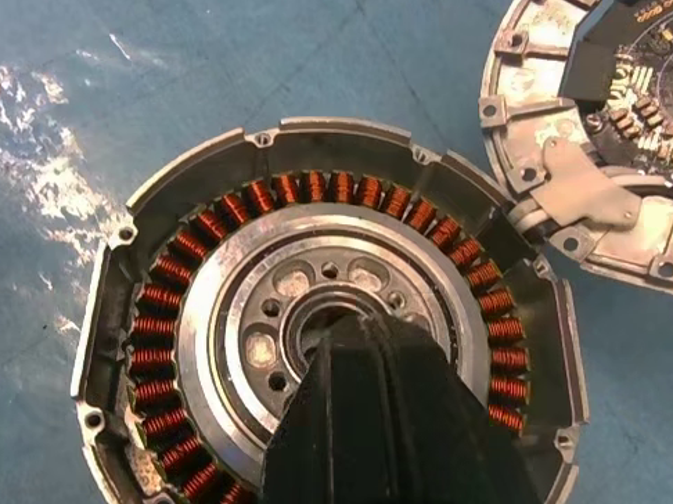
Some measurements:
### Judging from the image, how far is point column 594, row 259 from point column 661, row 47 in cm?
About 5.1 cm

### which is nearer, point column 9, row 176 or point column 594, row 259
Point column 594, row 259

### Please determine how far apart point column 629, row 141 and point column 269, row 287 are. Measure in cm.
About 8.4 cm

